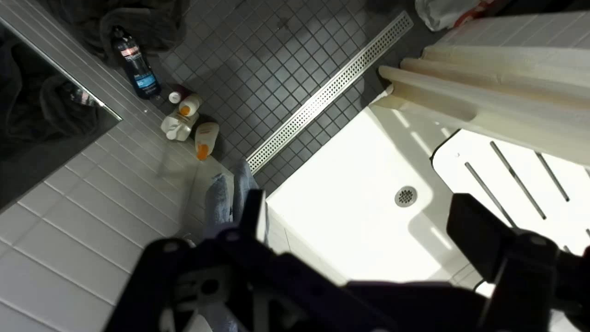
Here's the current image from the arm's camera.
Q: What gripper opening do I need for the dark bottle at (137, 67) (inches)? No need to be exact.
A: 3 in.
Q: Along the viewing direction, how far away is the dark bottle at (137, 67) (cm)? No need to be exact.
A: 104 cm.
